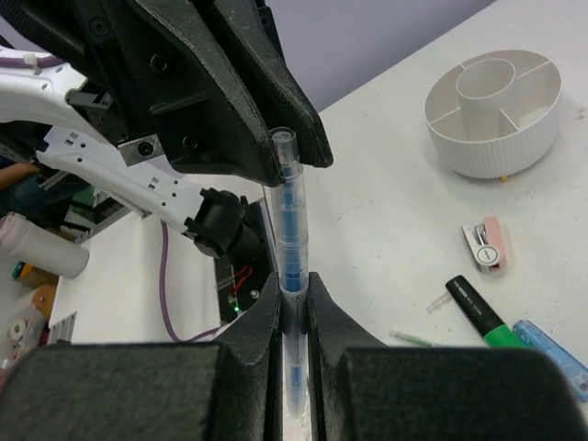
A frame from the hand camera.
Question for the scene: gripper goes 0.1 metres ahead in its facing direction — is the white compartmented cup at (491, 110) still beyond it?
yep
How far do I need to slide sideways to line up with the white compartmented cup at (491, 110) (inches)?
I'd say 8.5 inches right.
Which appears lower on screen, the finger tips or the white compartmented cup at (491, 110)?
The finger tips are lower in the shot.
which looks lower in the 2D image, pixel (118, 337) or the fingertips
Pixel (118, 337) is lower in the 2D image.
